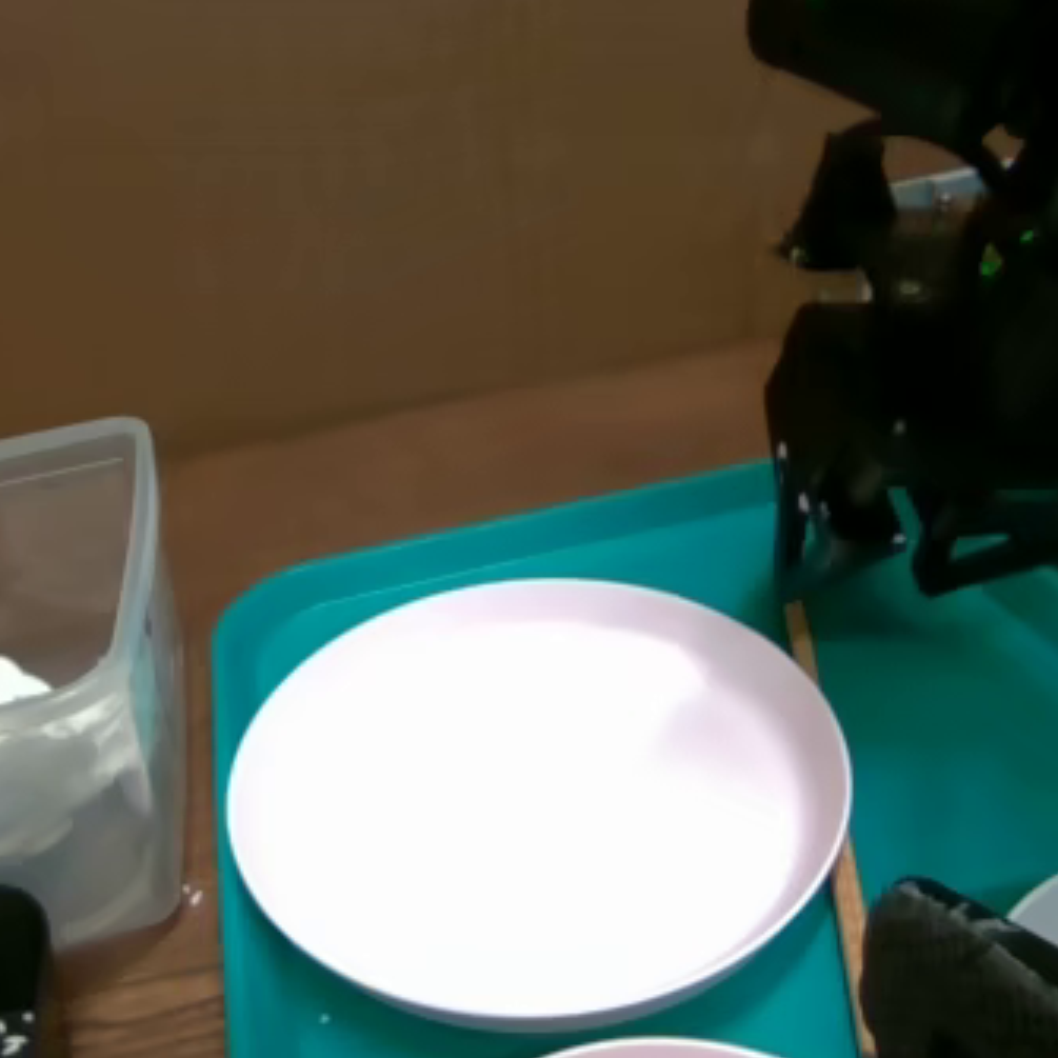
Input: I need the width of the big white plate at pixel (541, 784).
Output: 18.0cm
